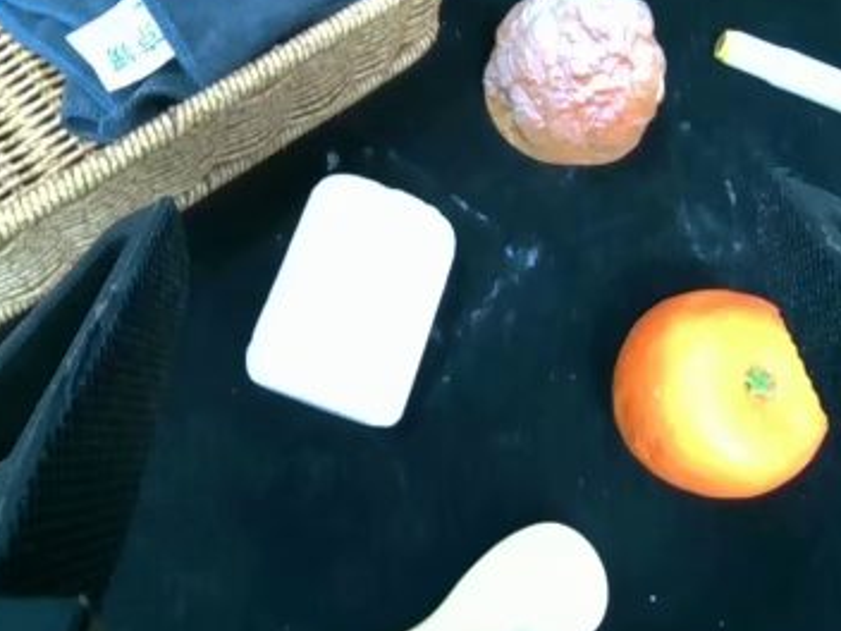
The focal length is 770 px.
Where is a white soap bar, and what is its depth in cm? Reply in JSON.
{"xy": [345, 321], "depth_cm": 27.7}
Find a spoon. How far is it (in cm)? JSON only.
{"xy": [526, 603], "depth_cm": 26.8}
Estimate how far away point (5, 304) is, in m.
0.267
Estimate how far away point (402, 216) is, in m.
0.292
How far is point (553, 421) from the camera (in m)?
0.299
